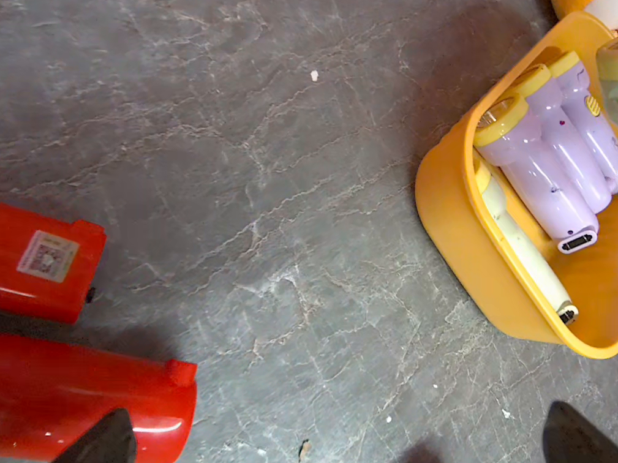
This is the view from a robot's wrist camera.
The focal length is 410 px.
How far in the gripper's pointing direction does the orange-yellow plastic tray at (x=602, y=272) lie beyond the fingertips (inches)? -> 7.0 inches
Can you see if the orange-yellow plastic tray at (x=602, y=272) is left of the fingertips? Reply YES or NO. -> NO
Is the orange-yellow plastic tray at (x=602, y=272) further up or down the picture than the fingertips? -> up
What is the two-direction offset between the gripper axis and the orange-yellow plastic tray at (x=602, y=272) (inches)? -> right by 7.5 inches, then down by 3.7 inches
